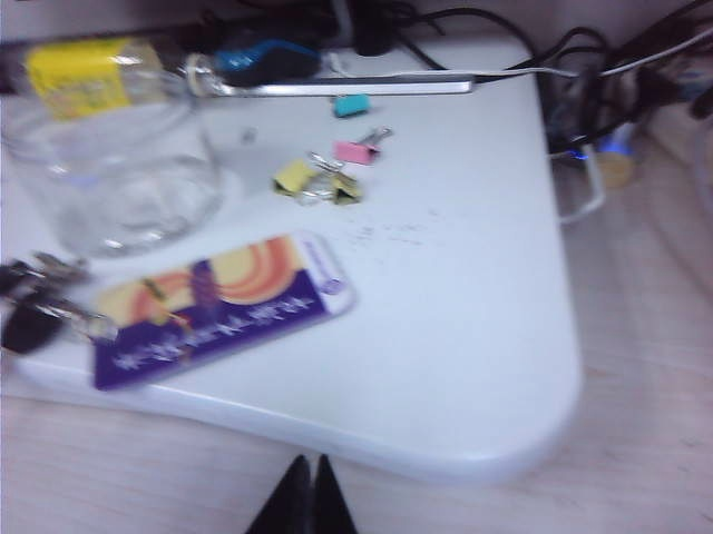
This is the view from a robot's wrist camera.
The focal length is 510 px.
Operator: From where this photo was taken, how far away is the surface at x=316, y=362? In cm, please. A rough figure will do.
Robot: ~21 cm
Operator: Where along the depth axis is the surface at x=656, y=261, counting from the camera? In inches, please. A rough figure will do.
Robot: ~13 in
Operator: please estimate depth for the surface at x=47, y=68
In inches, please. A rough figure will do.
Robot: ~16 in
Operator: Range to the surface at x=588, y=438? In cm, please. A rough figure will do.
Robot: ~23 cm
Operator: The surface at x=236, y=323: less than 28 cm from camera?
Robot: yes
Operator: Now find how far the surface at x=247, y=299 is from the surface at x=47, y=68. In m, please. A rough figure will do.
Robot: ~0.31 m
